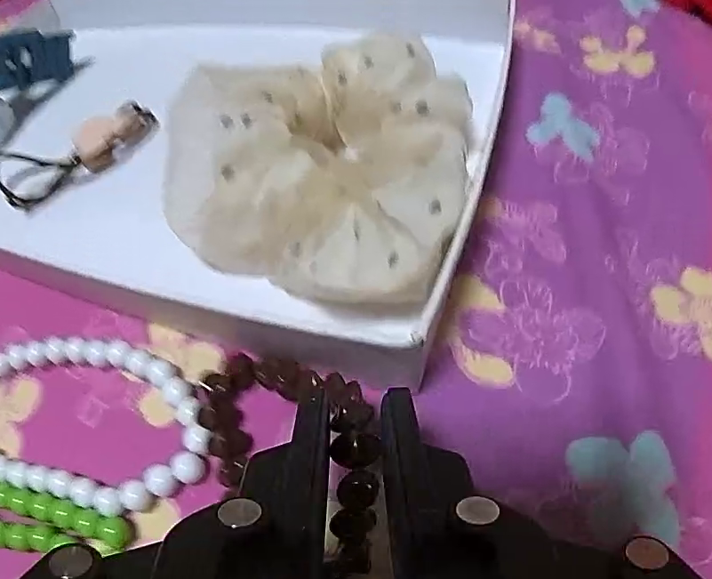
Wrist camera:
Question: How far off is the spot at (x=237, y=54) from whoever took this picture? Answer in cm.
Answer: Approximately 28.3 cm

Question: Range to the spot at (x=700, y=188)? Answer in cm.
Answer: Approximately 19.4 cm

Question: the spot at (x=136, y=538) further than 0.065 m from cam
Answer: Yes

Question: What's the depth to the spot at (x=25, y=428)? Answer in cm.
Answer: Approximately 16.4 cm

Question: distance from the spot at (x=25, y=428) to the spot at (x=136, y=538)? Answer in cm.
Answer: Approximately 6.2 cm

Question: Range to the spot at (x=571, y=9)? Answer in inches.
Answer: Approximately 11.4 in

